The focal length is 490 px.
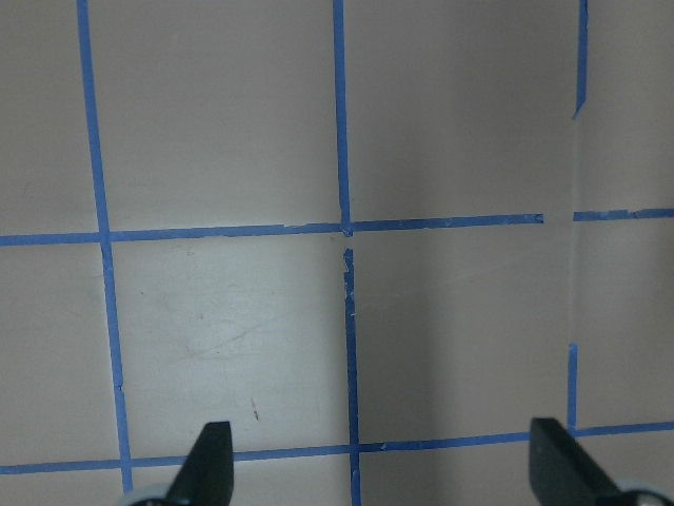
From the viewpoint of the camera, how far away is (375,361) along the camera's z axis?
0.524 m

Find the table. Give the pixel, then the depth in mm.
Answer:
(379, 474), 550 mm

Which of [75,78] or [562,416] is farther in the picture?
[562,416]

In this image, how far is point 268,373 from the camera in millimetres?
519

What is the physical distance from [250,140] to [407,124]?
153 mm

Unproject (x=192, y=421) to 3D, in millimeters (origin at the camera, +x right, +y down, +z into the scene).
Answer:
(-162, 178, 522)

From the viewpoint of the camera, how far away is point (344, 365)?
0.523 metres

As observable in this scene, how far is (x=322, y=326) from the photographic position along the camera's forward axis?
1.685 feet

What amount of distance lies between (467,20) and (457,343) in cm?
32.2

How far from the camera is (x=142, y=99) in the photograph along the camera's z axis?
1.516 feet

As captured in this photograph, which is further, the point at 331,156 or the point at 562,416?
the point at 562,416

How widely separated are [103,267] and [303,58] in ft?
0.925

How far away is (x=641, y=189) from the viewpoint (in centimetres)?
50.7

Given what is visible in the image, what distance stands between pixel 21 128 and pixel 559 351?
0.586 meters

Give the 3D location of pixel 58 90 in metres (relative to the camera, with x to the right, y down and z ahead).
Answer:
(-0.266, -0.151, 0.456)

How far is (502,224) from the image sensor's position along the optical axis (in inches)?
19.90

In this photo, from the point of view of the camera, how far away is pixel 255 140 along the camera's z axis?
475 mm

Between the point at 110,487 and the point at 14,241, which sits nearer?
the point at 14,241
